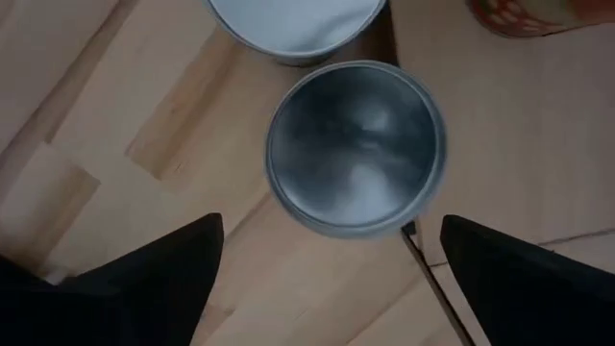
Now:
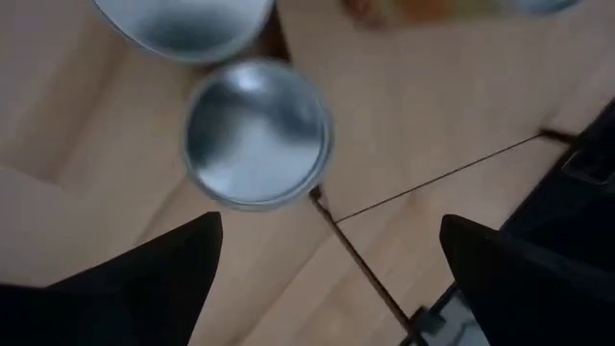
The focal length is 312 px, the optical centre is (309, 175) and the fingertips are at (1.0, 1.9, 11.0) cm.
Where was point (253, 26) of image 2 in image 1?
[365, 19]
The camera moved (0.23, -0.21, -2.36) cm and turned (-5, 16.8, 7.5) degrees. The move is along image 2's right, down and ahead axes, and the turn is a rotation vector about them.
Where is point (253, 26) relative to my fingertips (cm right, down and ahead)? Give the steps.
Same point in image 1: (365, 19)
Lens distortion: small
With the camera's turn undone = (365, 19) rotated by (5, -16.8, -7.5) degrees = (250, -17)
Shift in y = -17 − 26 = -43 px
Pixels from centre = -17 − 175 = -192 px
Depth = (focal length × move down − pixels from centre × move ahead) ÷ shift = (312 × (-0.21) − (-192) × (-2.36)) ÷ (-43) = (-65.52 − 453.12) ÷ (-43) = -518.64 ÷ (-43) = 12.1 cm
Right of the camera = (x − centre x) × depth ÷ focal length = (253 − 309) × 12.1 ÷ 312 = -2.2 cm
Down from the camera = (y − centre y) × depth ÷ focal length = (26 − 175) × 12.1 ÷ 312 = -5.8 cm
From the fingertips = (right, down, depth) − fingertips = (-2.2, -5.8, 12.1) − (1.0, 1.9, 11.0) = (-3.2, -7.7, 1.1) cm
Between the fingers? no
